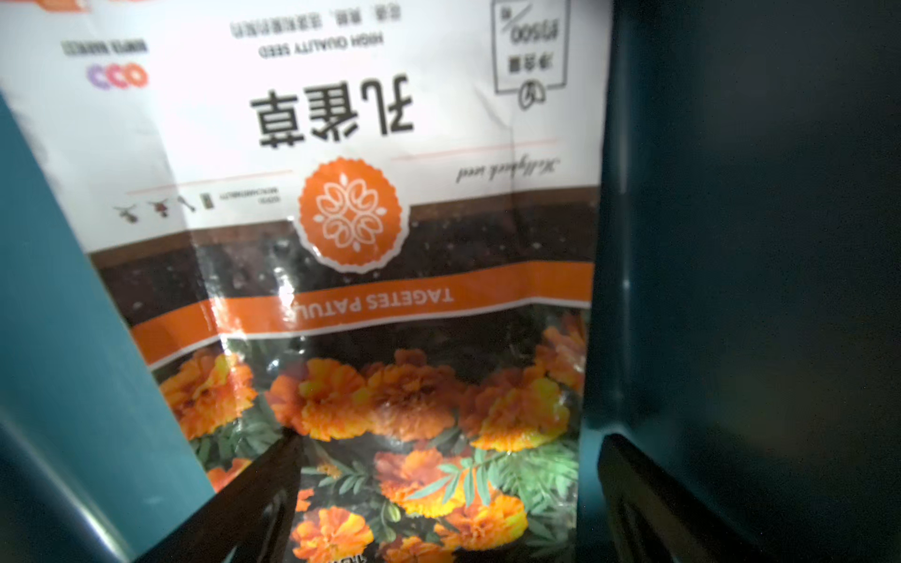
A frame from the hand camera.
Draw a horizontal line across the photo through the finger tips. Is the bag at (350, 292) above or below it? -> above
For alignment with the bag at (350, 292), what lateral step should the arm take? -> left 2.4 cm
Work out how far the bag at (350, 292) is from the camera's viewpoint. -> 7.8 cm
